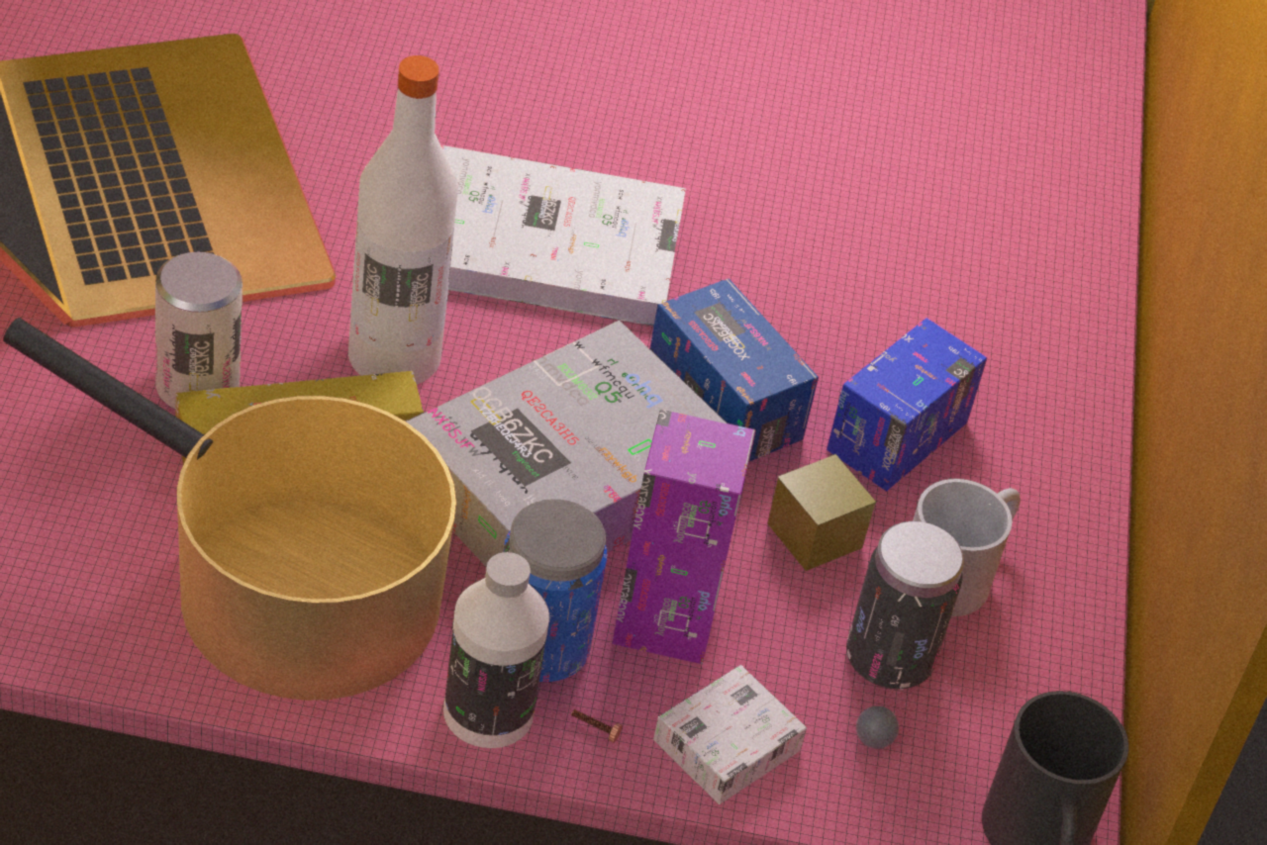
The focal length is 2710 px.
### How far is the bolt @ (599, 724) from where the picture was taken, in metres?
Its depth is about 1.98 m.

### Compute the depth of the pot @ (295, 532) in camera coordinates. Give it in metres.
I'd estimate 2.07 m.

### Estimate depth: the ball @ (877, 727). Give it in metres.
It's 1.98 m away.

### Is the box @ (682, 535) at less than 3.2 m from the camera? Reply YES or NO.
YES.

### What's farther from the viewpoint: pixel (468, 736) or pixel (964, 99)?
Pixel (964, 99).

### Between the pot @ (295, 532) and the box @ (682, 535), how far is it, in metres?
Best guess: 0.32 m.

